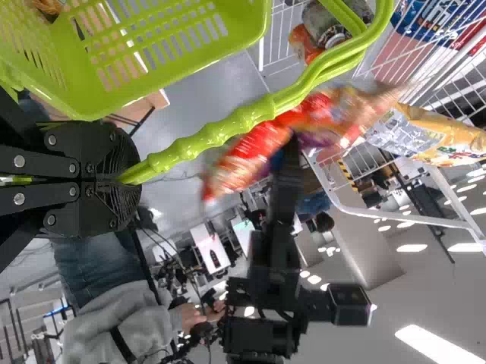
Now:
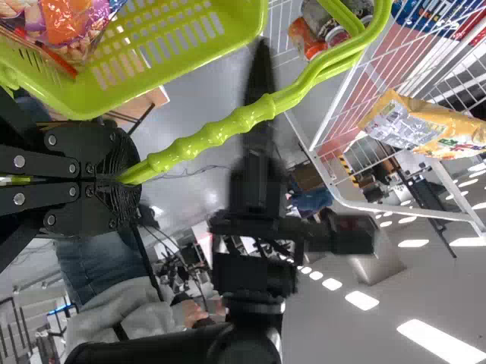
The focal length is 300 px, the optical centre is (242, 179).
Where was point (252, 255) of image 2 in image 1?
moved
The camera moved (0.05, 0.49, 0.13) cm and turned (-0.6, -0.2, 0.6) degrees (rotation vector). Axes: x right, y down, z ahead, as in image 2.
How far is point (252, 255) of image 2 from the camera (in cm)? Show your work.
Same point in image 1: it moved, so can't triangulate
Depth ≈ 30.6 cm
